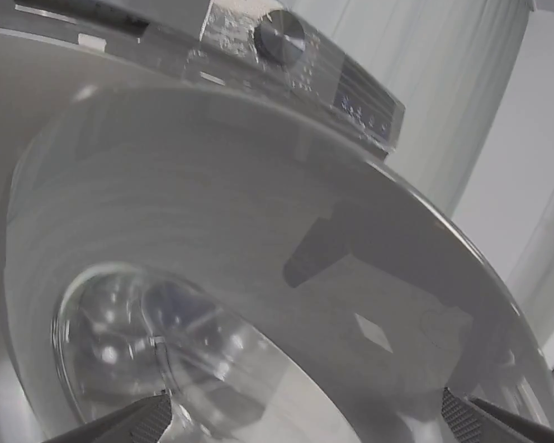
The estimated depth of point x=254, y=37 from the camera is 10.8 inches.
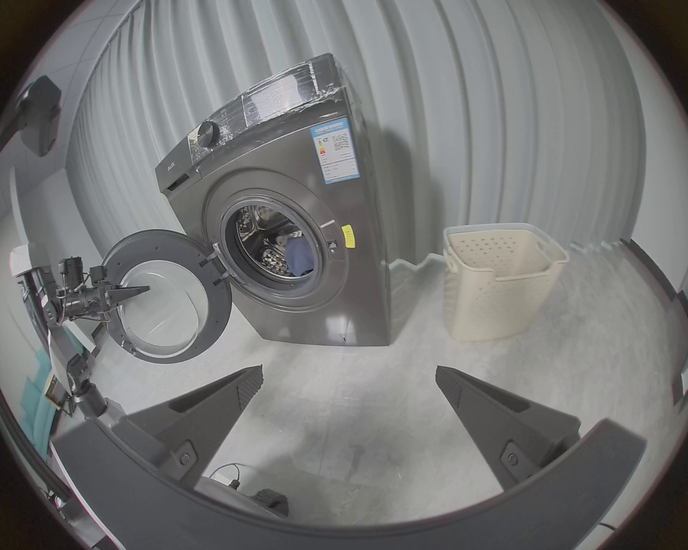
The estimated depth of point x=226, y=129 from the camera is 11.1 inches.
